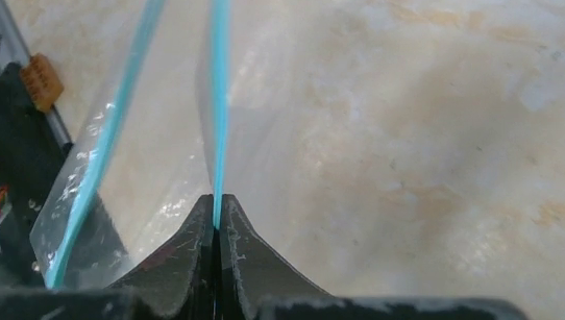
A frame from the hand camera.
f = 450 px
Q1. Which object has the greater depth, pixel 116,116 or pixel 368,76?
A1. Pixel 116,116.

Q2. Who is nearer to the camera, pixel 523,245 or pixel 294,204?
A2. Pixel 523,245.

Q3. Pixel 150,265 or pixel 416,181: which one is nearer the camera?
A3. Pixel 150,265.

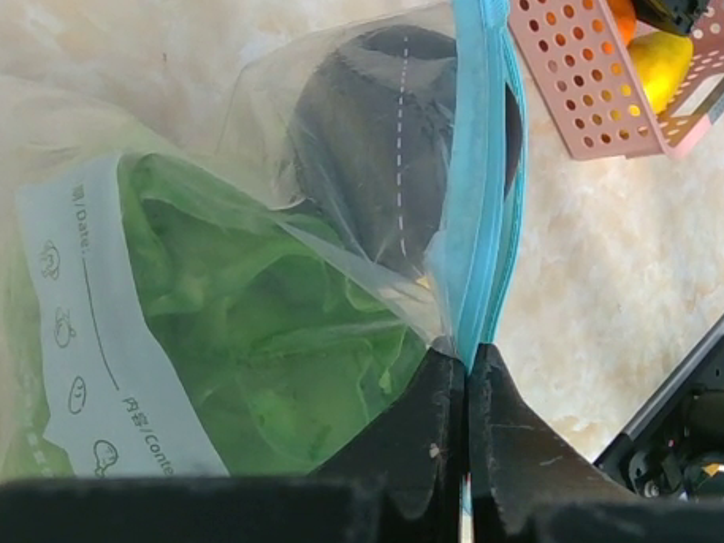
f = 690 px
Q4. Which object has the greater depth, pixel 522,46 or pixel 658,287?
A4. Pixel 658,287.

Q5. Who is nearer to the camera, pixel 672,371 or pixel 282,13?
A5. Pixel 282,13.

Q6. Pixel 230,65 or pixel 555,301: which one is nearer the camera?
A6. Pixel 230,65.

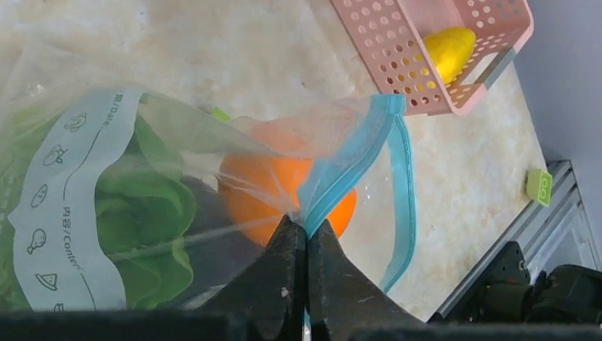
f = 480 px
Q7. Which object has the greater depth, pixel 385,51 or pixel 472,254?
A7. Pixel 472,254.

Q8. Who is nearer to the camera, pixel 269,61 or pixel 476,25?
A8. Pixel 269,61.

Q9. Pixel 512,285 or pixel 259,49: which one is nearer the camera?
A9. Pixel 259,49.

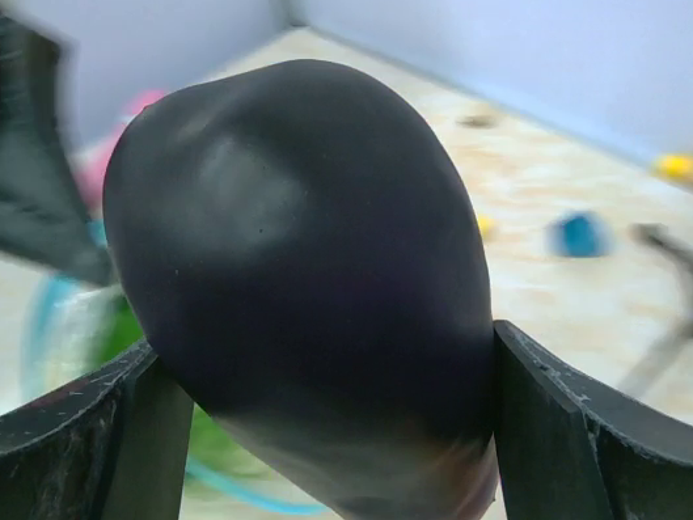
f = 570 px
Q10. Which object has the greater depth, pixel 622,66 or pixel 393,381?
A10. Pixel 622,66.

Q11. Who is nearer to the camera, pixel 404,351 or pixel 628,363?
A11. Pixel 404,351.

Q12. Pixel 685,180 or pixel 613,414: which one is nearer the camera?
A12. Pixel 613,414.

